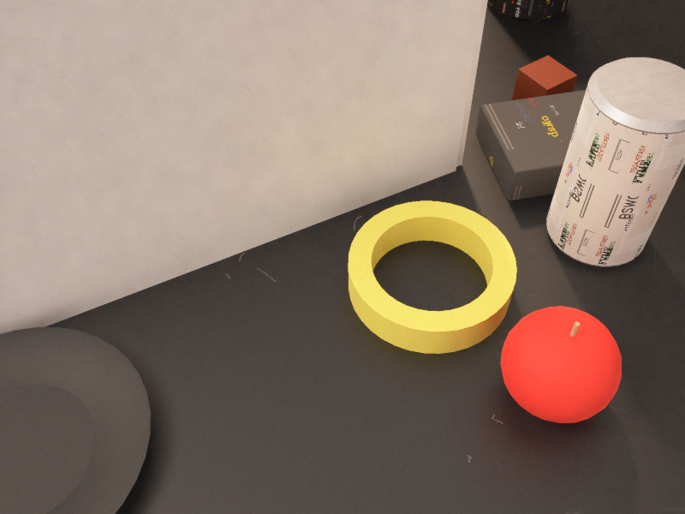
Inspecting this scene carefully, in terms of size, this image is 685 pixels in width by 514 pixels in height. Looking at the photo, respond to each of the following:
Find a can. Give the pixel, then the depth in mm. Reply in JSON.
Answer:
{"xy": [620, 161], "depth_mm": 399}

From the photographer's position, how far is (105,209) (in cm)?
40.3

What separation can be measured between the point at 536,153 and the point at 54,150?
31.5cm

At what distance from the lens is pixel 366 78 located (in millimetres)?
425

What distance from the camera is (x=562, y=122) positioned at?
1.706ft

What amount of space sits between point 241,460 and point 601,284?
25.2 centimetres

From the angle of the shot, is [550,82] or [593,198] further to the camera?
[550,82]

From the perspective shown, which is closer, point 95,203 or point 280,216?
point 95,203

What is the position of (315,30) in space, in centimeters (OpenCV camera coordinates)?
(-1.5, -12.2, 38.3)

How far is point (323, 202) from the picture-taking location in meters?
0.486

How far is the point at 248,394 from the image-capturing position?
0.415 meters

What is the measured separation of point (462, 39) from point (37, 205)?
26.7 centimetres

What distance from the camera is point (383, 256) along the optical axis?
47.9 cm

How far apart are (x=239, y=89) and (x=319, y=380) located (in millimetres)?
173

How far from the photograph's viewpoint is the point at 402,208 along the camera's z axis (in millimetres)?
474

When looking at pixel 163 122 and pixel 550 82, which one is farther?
pixel 550 82

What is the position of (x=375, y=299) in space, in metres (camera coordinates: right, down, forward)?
(0.020, 0.025, 0.427)

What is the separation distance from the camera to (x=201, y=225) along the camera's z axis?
0.448 meters
